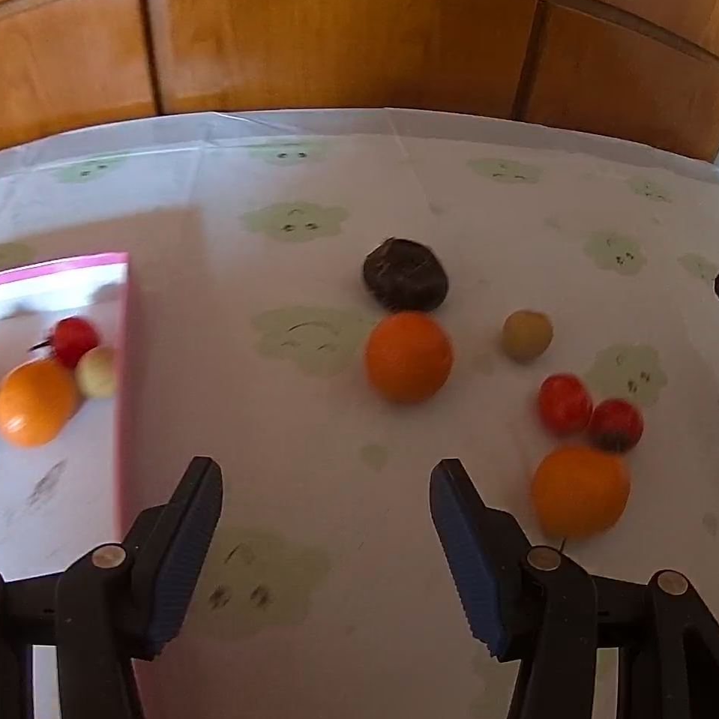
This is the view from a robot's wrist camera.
To line the orange at pixel 408,352 up vertically with the pale round fruit at pixel 525,331 in the picture, must the orange at pixel 408,352 slide to the left?
1) yes 2) no

2

If a tool sweeps the pale round fruit at pixel 525,331 leftward in the camera image, does the pale round fruit at pixel 525,331 get closer to the orange at pixel 408,352?
1) no 2) yes

2

